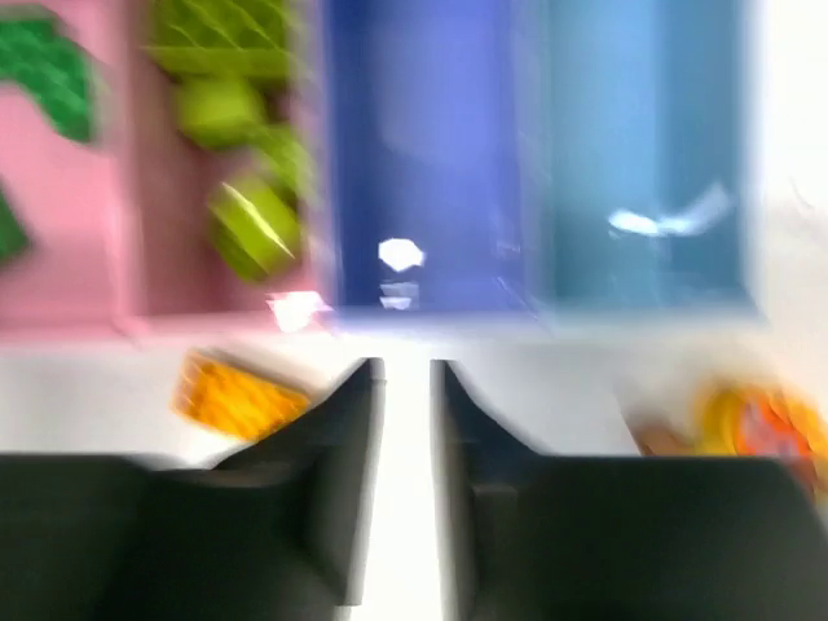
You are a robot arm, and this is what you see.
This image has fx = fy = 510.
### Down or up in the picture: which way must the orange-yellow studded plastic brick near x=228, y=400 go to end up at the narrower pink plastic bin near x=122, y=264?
up

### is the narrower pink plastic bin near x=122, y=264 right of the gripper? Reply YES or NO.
NO

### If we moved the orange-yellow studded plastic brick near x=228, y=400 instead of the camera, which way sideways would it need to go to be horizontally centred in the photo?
right

